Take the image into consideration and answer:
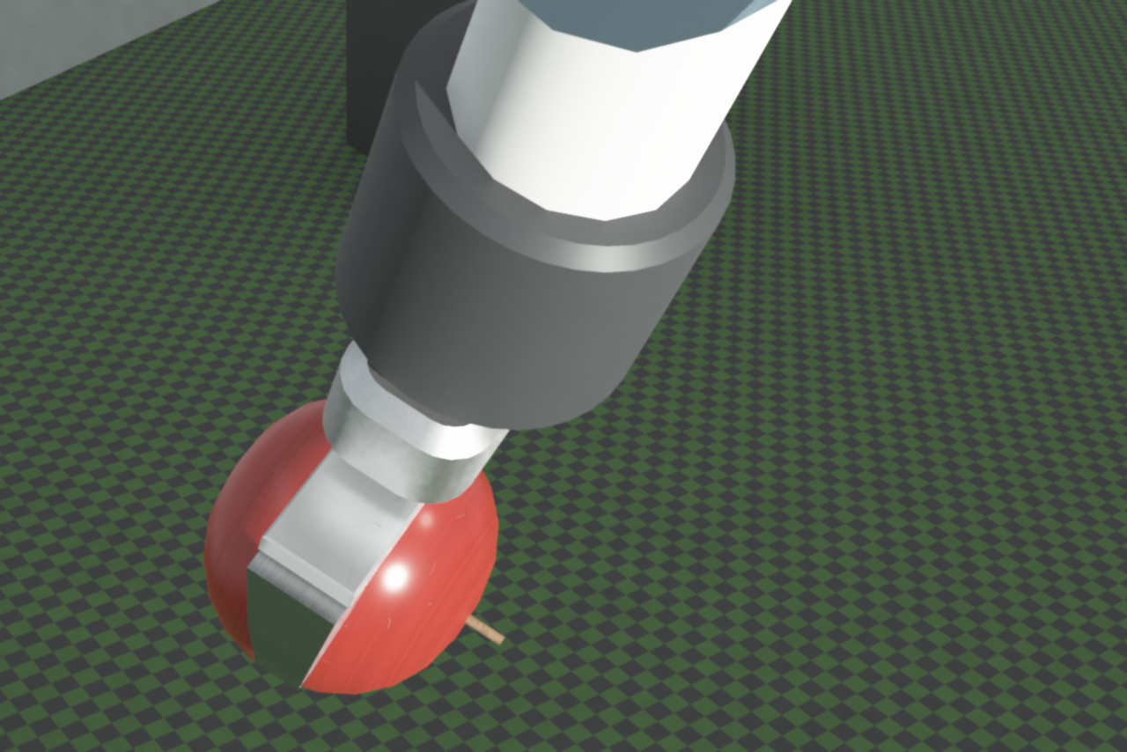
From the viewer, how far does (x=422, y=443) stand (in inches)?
12.72

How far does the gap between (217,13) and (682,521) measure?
7.399ft

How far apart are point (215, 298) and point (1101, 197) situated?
69.76 inches

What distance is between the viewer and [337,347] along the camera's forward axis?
274.6 cm

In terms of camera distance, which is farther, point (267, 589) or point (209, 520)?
point (209, 520)

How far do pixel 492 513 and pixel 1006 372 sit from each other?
98.05 inches

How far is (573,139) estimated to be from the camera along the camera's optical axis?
26.8cm

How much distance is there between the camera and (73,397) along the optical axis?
8.424 feet

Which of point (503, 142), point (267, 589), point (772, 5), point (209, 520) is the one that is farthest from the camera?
point (209, 520)

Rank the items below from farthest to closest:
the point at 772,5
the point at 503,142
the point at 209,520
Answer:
the point at 209,520 > the point at 503,142 > the point at 772,5

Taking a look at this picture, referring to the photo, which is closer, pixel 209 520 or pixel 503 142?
pixel 503 142

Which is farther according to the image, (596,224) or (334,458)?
(334,458)

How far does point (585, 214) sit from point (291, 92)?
351.0 centimetres

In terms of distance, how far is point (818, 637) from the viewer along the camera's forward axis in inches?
85.62

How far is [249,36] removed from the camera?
156.77 inches

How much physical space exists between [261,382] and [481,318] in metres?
2.385

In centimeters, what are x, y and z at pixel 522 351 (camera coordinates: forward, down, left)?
(30.1, -0.4, 0.7)

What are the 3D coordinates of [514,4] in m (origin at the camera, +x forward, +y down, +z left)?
(0.259, -0.056, 0.007)

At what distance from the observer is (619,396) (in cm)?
266.4

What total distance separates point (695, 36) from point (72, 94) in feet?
11.762

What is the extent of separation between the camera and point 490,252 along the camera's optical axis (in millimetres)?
281

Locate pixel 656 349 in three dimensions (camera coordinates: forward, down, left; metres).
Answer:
(2.803, -0.044, -0.151)

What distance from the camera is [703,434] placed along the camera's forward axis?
8.471 ft
